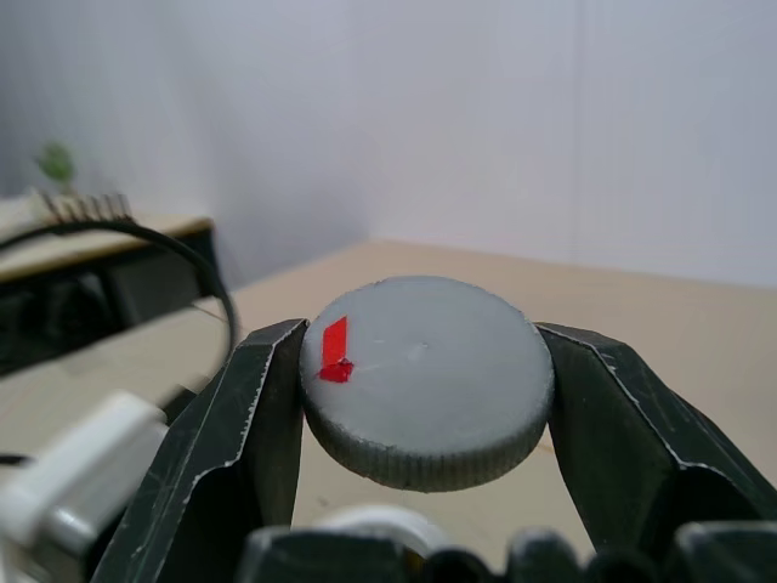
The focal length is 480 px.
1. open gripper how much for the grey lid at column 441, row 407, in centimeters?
4.4 cm
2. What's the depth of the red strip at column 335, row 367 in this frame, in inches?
3.4 in
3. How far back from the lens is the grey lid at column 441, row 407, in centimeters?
7.9 cm
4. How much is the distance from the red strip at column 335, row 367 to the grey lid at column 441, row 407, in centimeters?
2.0 cm
